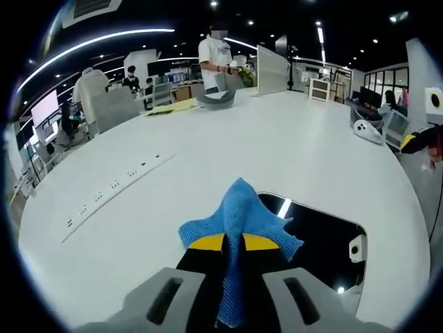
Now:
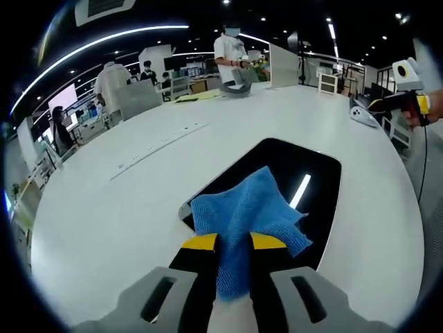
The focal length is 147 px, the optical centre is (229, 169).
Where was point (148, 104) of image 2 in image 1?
[125, 114]
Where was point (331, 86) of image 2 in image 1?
[323, 92]
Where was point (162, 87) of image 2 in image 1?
[145, 94]
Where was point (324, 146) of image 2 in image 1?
[339, 195]
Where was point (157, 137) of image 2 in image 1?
[111, 173]
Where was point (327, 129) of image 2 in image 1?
[335, 158]
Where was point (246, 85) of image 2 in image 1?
[229, 93]
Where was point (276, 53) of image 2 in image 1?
[264, 58]
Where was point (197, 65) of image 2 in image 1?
[183, 70]
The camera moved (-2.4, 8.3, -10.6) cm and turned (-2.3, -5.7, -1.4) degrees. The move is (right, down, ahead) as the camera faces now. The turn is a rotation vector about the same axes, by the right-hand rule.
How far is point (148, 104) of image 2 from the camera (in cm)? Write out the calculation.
Match in image 1: (125, 114)
Lens distortion: too large to triangulate
Estimated depth ≈ 124.2 cm
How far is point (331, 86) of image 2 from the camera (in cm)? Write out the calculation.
Match in image 1: (323, 92)
Lens distortion: too large to triangulate
Estimated depth ≈ 91.1 cm
